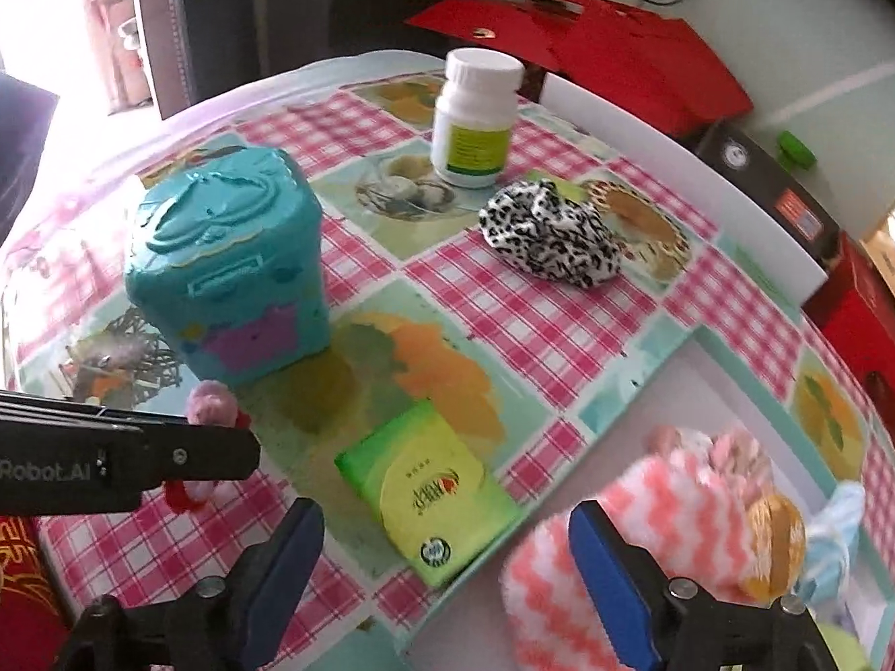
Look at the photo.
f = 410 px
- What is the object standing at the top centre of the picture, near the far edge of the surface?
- It is a white bottle with a screw cap and a green and yellow label.
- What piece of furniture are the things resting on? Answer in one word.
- Table
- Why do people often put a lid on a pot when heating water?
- A lid keeps the heat in, so the water boils faster.
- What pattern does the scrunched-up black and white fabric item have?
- It has a spotted, animal-print pattern.
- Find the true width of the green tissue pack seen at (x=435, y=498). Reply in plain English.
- About 6.2 centimeters across.
